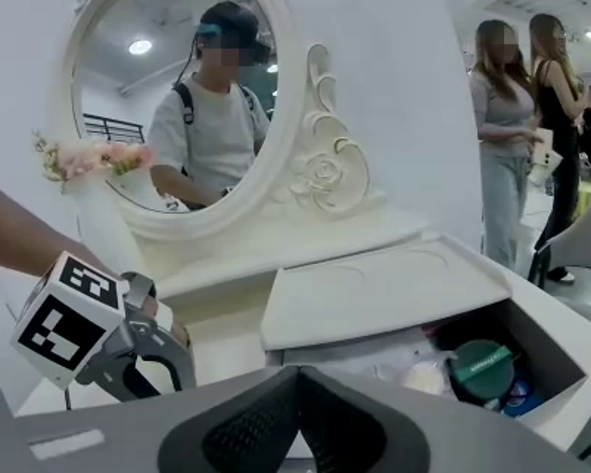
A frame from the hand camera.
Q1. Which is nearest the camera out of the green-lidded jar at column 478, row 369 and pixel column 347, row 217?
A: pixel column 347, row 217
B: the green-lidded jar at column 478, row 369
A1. B: the green-lidded jar at column 478, row 369

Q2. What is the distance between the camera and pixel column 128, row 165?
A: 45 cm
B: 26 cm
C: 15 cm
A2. A: 45 cm

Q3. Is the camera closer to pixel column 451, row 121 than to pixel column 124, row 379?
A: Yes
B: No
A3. B: No

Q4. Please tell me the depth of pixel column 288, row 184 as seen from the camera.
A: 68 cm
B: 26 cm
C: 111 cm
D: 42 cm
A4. D: 42 cm

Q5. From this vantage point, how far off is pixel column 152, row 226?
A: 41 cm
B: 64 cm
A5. A: 41 cm

